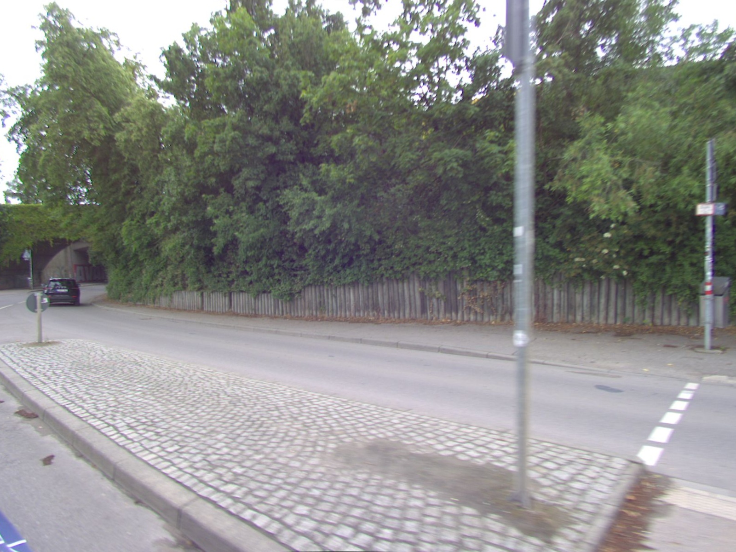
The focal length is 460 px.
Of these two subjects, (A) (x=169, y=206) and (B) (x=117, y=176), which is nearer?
(A) (x=169, y=206)

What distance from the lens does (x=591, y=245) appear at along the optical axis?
409 inches

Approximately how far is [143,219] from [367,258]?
14008 millimetres

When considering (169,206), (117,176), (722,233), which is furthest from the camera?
(117,176)

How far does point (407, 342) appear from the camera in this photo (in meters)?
9.78

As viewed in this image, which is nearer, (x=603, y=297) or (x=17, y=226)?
(x=603, y=297)

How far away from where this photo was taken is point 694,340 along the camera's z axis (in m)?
8.96

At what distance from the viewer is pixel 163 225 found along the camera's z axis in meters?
18.4

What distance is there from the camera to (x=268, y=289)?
1571 centimetres

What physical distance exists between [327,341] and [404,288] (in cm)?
318

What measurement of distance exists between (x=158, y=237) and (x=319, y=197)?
43.3 ft

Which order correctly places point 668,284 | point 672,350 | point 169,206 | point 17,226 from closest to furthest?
point 672,350, point 668,284, point 169,206, point 17,226

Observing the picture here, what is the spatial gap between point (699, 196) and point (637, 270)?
79.5 inches

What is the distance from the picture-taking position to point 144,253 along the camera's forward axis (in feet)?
74.0

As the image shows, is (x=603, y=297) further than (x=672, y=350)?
Yes

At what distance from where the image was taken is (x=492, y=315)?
39.0 ft

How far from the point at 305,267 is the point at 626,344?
916 cm

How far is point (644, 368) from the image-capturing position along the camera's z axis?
24.5ft

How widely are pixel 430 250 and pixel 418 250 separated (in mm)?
298

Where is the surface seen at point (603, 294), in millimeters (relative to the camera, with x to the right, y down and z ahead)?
(5426, 403, 10921)

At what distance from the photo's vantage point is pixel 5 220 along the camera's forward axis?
136 feet

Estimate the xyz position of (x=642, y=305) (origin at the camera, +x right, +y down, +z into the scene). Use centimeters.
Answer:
(610, 63, 1058)

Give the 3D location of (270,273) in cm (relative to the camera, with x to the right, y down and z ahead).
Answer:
(-336, -7, 1556)
